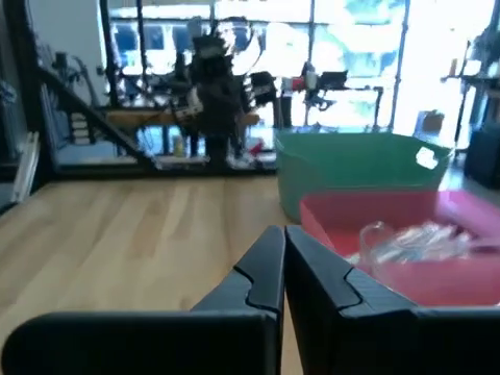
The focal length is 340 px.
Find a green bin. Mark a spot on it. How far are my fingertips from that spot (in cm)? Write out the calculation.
Where the fingertips would meet: pixel (291, 242), depth ≈ 10.9 cm
Green bin: pixel (334, 160), depth ≈ 66.8 cm
Ahead = object depth - fingertip depth = 66.8 - 10.9 = 55.9 cm
Right of the fingertips ≈ 14.0 cm
Down from the fingertips ≈ -6.5 cm
Total distance = √(ahead² + right² + down²) = √(55.9² + 14.0² + (-6.5)²) = 58.0 cm
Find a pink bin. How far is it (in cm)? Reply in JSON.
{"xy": [471, 281], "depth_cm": 34.5}
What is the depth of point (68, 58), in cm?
181.3
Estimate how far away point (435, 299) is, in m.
0.348
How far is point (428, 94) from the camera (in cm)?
428.1
